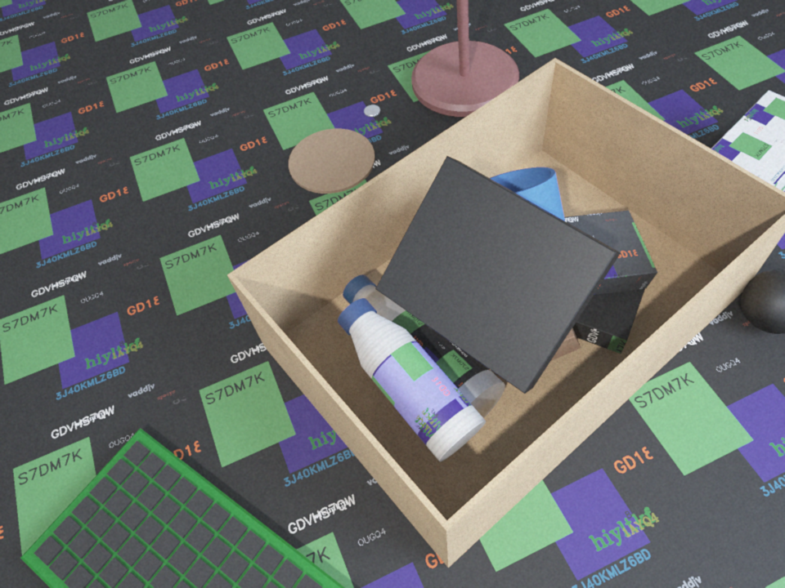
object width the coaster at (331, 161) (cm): 9.9
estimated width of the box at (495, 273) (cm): 14.2
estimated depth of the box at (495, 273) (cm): 45.9
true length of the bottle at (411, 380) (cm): 13.8
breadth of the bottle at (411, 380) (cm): 4.3
